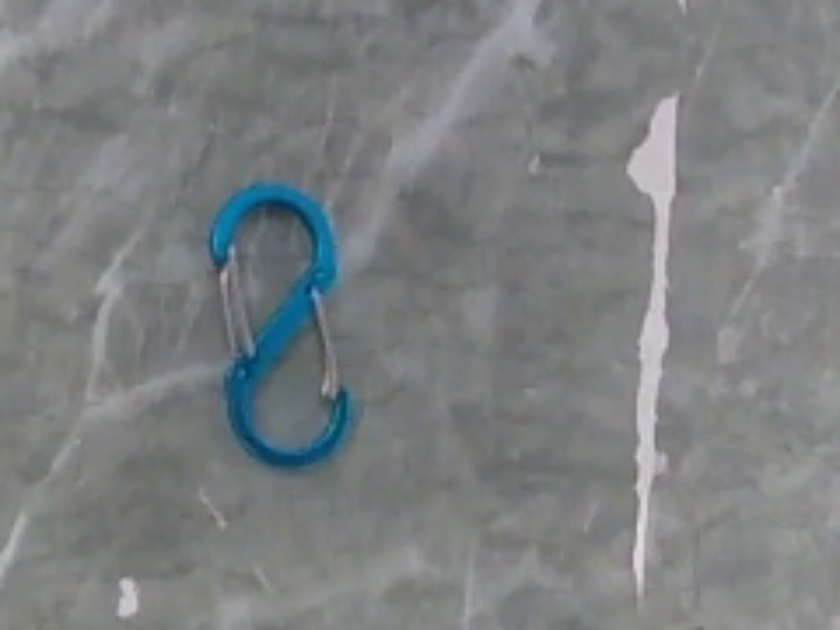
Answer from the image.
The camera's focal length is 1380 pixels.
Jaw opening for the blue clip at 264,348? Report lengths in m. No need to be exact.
Close to 0.02 metres.
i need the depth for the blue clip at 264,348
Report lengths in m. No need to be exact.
The camera is 0.25 metres from the blue clip at 264,348.
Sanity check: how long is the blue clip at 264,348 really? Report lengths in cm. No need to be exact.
Around 5 centimetres long.
